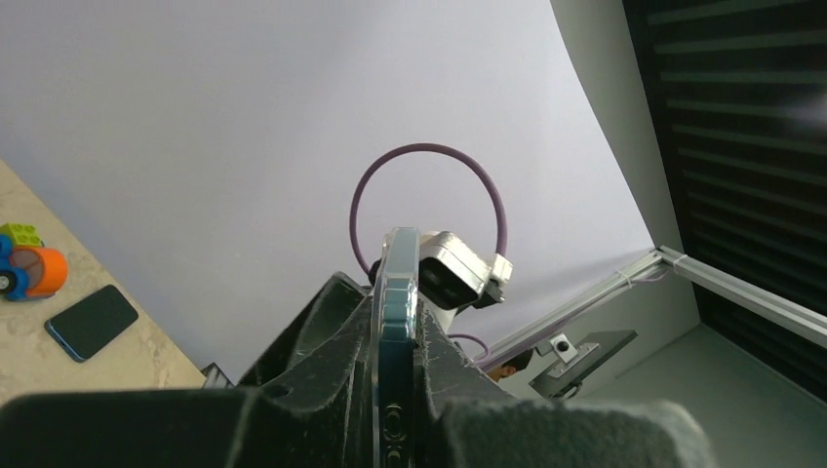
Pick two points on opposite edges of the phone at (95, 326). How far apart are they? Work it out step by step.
Actual size ≈ 6.9 cm
Edge pixels: (77, 303), (108, 342)
Size in the image = √((108 − 77)² + (342 − 303)²) = 50 px
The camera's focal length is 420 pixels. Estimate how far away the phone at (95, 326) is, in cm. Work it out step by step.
Depth = focal length × actual size / size in the image = 420 × 6.9 / 50 = 58.0 cm
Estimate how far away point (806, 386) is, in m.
2.465
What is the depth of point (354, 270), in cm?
80.5
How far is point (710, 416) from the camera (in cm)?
254.8
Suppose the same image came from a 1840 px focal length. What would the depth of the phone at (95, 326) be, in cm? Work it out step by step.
Depth = focal length × actual size / size in the image = 1840 × 6.9 / 50 = 253.9 cm
